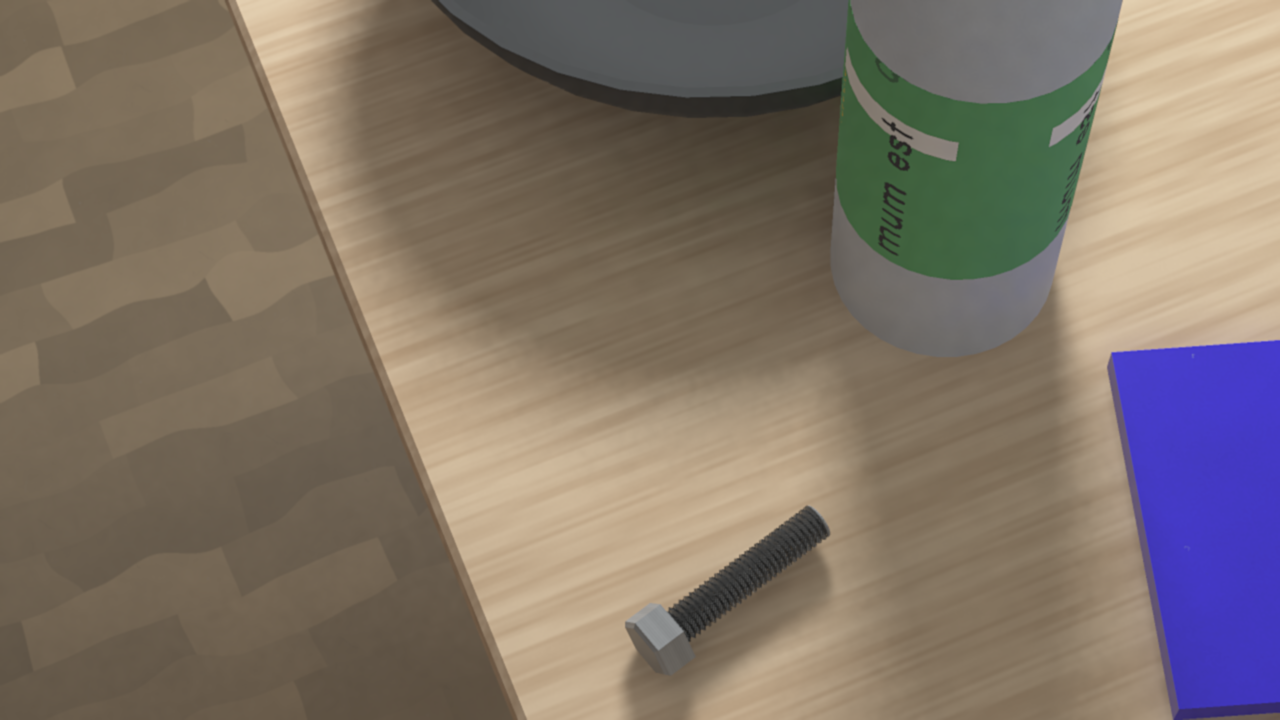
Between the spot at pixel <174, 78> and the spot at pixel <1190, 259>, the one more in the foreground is the spot at pixel <1190, 259>.
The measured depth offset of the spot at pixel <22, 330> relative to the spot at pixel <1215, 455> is 109 cm.
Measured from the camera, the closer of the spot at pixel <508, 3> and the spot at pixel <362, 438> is the spot at pixel <508, 3>.
